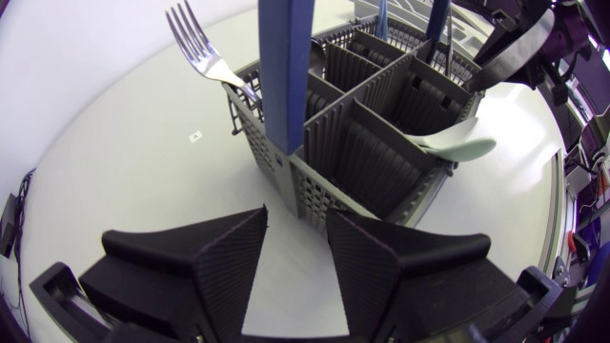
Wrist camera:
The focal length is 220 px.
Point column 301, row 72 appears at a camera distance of 7.2 centimeters.
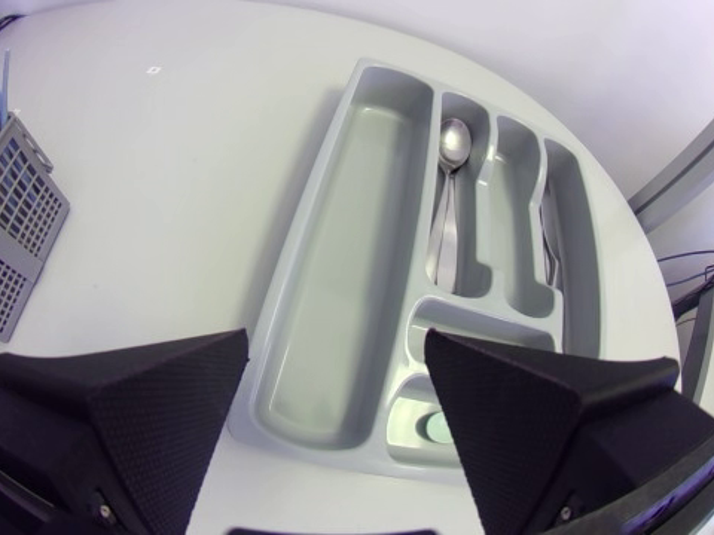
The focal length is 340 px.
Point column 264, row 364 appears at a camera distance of 18.7 centimeters.
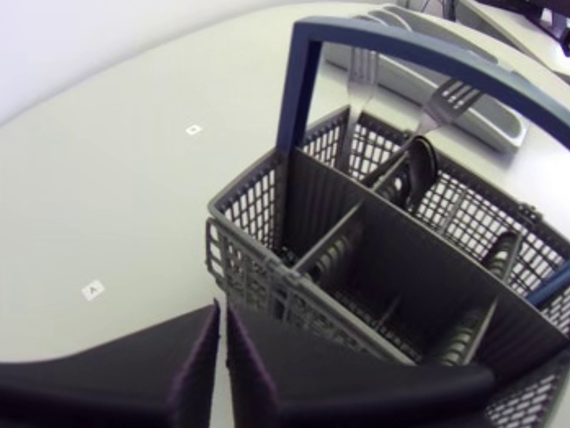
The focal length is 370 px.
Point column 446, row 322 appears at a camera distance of 22.0 centimeters.
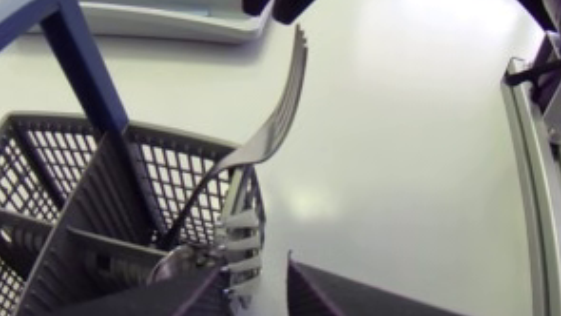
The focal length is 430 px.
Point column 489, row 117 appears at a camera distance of 39.2 centimeters.
